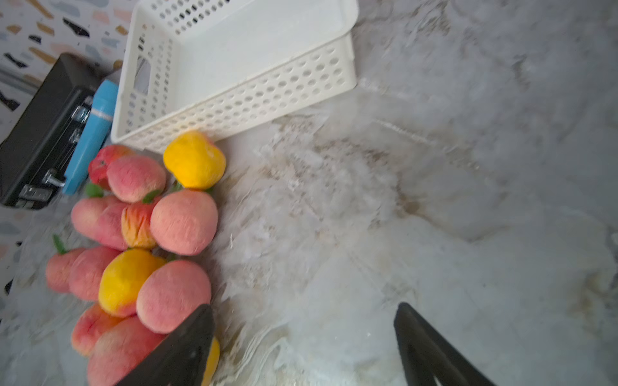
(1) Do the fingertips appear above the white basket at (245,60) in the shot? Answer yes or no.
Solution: No.
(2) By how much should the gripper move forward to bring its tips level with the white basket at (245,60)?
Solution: Close to 32.9 cm.
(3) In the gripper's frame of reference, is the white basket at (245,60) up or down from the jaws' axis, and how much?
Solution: It's 10.7 cm up.
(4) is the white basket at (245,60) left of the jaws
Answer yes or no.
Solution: Yes
